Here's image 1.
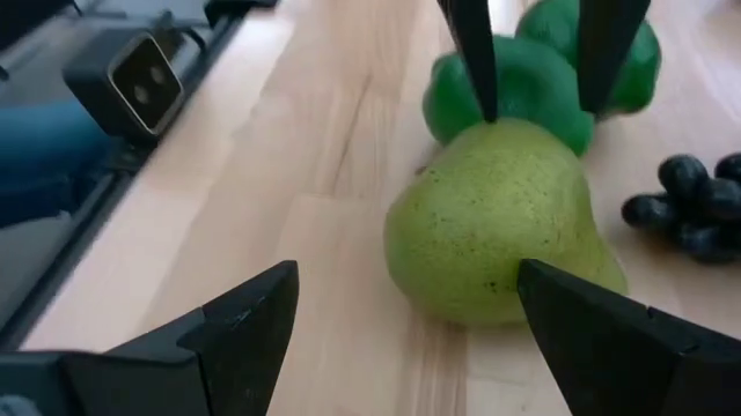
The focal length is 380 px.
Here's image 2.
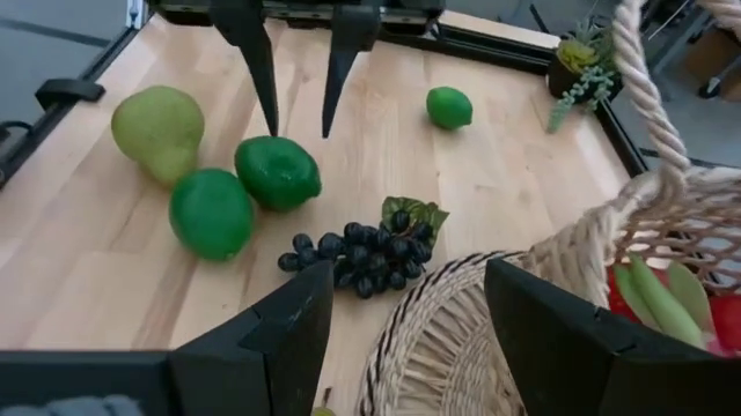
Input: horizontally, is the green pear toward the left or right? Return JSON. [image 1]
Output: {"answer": "right"}
